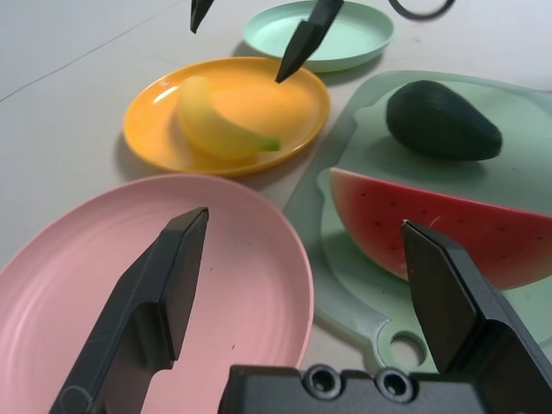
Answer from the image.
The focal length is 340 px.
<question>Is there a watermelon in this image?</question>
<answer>Yes.</answer>
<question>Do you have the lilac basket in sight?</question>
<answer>No.</answer>
